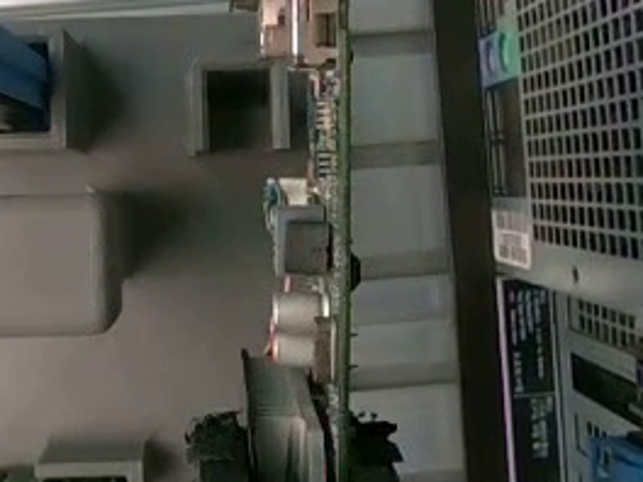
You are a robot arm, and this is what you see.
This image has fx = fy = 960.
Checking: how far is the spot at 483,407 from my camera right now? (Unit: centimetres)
33.8
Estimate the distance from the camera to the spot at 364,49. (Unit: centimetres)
34.1
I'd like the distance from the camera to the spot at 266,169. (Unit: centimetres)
33.7
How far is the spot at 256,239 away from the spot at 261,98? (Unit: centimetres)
5.3
